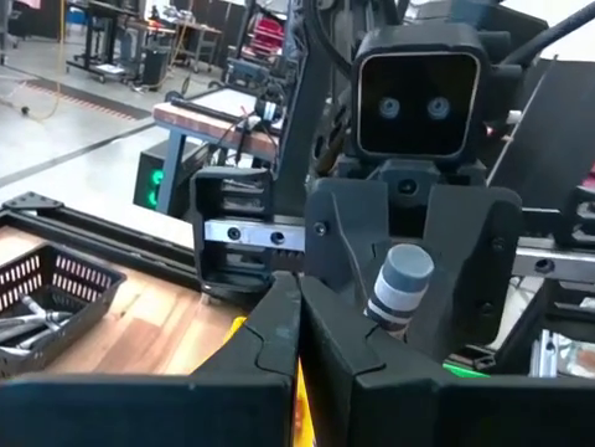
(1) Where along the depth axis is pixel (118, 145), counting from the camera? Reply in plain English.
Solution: Approximately 11.6 feet.
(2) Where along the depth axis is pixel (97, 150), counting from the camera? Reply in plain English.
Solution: Approximately 10.7 feet.
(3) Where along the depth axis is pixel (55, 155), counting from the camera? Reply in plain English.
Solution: Approximately 9.7 feet.
